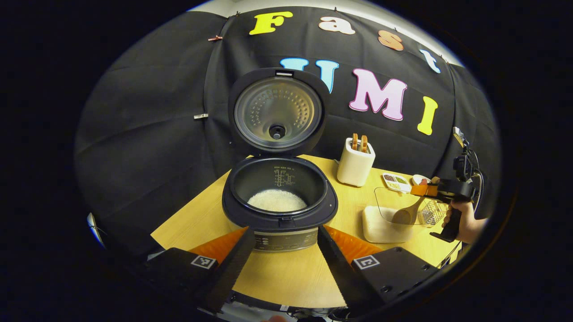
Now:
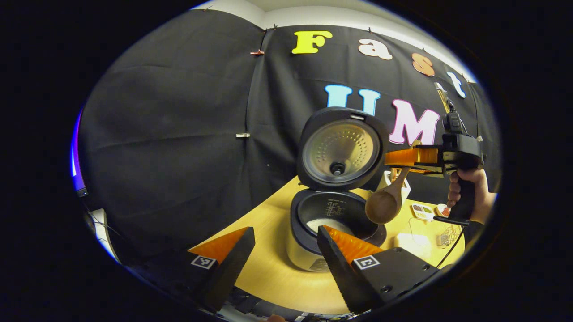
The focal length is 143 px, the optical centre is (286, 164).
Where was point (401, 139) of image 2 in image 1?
[364, 106]
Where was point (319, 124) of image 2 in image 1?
[245, 85]
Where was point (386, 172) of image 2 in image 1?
[347, 139]
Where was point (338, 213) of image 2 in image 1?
[289, 183]
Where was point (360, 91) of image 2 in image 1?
[317, 62]
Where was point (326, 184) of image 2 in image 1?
[269, 149]
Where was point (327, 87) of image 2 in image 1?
[282, 61]
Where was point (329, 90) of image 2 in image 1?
[285, 63]
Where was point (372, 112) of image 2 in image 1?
[328, 80]
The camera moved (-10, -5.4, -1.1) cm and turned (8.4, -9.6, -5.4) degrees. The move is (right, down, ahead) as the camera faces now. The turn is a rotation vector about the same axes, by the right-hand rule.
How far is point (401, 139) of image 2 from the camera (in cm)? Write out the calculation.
In image 1: (364, 106)
Lens distortion: too large to triangulate
Depth by eye ≈ 63.4 cm
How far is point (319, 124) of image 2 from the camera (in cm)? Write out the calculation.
In image 1: (245, 85)
Lens distortion: too large to triangulate
Depth by eye ≈ 29.5 cm
